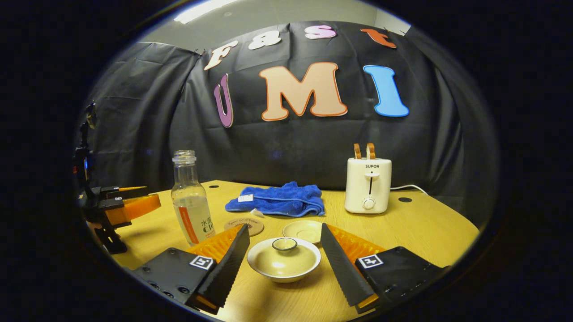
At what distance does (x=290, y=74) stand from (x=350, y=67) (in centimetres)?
28.4

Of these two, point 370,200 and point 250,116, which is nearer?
point 370,200

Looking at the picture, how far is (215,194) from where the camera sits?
52.5 cm

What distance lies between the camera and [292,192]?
429mm

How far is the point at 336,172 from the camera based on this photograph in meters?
0.577

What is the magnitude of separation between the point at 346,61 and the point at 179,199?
79.8 centimetres

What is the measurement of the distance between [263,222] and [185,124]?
2.824 feet

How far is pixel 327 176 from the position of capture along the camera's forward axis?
1.949 feet

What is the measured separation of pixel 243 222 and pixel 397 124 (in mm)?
664

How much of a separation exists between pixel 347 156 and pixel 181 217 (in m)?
0.577

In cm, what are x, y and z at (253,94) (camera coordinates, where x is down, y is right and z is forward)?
(-38.8, -16.6, 60.9)

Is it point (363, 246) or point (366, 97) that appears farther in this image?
point (366, 97)

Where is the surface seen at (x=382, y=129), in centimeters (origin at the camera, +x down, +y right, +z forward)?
(-16.0, 38.1, 47.5)

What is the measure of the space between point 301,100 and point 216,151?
0.520m

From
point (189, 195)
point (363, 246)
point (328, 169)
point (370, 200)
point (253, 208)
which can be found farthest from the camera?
point (328, 169)

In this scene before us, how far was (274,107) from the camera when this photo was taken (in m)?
0.593

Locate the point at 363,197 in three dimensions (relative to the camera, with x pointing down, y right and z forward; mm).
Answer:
(99, 203, 337)

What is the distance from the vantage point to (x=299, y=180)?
639mm

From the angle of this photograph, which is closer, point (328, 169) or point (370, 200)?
point (370, 200)

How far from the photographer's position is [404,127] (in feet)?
1.398

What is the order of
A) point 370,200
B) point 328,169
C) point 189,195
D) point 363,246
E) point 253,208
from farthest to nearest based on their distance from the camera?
point 328,169 > point 253,208 > point 370,200 > point 189,195 > point 363,246

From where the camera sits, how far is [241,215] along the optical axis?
1.159ft

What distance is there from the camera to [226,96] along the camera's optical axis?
20.92 inches
